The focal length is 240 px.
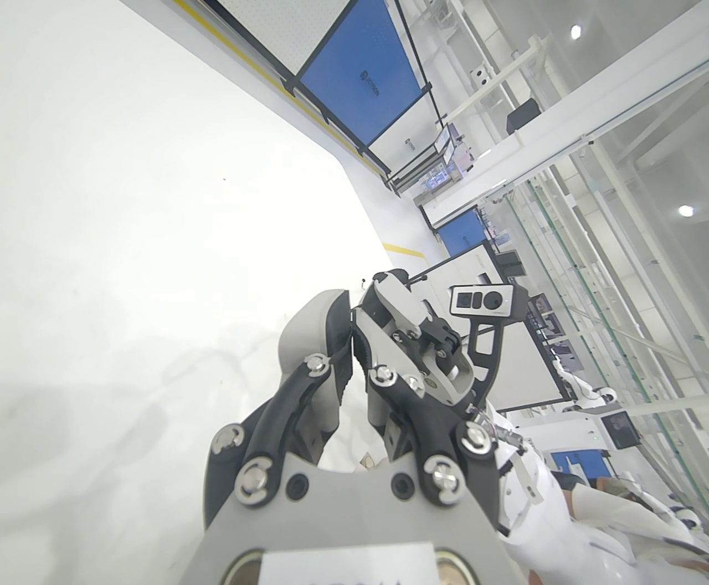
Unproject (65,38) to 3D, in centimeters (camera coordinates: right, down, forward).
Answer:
(-22.5, -20.7, 19.7)

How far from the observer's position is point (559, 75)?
10.116 feet

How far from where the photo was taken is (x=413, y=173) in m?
2.85

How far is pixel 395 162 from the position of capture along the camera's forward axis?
9.125 feet

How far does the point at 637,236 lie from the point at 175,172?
15.930ft

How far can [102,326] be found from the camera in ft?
0.49

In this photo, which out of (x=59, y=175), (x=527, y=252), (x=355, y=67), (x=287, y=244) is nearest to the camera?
(x=59, y=175)

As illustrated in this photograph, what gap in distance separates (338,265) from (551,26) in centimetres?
485.3

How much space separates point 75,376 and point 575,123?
3.67 m

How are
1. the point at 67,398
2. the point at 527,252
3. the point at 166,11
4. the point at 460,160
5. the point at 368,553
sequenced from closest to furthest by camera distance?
the point at 368,553 → the point at 67,398 → the point at 166,11 → the point at 460,160 → the point at 527,252

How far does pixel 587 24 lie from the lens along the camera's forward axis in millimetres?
2692

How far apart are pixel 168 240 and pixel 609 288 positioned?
5045mm

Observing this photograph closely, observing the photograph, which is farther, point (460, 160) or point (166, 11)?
point (460, 160)

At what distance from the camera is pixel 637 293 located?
11.015 feet

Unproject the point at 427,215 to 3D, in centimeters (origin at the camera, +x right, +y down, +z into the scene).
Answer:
(107.5, -111.9, 332.8)

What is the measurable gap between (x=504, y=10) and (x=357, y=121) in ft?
11.12

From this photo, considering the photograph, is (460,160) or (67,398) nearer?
(67,398)

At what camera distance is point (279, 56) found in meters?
1.52

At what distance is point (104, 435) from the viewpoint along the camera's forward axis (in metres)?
0.13

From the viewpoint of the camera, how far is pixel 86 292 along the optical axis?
0.15m

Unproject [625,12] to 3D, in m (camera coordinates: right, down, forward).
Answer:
(2.683, -2.788, 2.399)

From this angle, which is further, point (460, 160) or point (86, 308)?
point (460, 160)

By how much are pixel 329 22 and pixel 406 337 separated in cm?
206.0
